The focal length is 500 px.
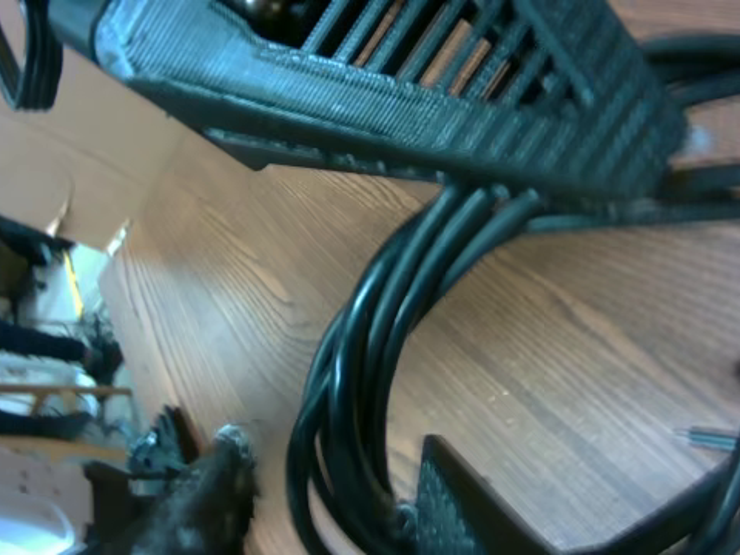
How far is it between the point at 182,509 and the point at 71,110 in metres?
0.853

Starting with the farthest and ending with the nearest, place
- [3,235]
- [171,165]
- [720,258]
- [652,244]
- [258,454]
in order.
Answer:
[3,235] → [171,165] → [258,454] → [652,244] → [720,258]

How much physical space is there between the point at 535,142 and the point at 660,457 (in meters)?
0.300

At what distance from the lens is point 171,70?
6.9cm

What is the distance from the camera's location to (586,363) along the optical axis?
346 mm

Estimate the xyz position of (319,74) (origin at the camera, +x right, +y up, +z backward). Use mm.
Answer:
(-7, 29, -71)

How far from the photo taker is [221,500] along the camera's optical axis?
6.7 centimetres

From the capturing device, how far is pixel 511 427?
361 mm

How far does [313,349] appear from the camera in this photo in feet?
1.647

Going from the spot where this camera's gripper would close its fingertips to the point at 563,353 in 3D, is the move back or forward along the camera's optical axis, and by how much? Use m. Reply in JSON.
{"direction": "forward", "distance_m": 0.262}

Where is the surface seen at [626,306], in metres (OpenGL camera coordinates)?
(0.171, -0.019, -0.343)

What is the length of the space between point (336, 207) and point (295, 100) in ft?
1.584

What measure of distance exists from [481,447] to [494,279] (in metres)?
0.129

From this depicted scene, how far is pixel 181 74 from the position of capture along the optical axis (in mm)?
69

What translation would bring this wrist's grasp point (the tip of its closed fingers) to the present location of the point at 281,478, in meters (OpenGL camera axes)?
(-0.079, -0.157, -0.377)

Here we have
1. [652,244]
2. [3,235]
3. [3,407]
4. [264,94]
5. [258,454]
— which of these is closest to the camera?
[264,94]

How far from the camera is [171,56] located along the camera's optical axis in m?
0.069

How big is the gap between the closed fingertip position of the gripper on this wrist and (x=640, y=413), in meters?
0.286

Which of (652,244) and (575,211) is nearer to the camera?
(575,211)

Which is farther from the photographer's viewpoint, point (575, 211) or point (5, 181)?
point (5, 181)

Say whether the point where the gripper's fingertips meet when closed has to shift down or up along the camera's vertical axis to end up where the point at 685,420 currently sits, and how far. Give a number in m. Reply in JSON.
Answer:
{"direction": "down", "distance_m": 0.050}

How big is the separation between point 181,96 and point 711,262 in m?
0.347

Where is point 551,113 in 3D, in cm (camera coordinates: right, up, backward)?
(2.7, 2.4, -7.5)

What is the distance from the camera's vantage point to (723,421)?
0.292 meters

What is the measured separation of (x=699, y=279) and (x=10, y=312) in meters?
4.301

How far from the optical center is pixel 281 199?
2.032 ft

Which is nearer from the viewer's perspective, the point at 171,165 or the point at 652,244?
the point at 652,244
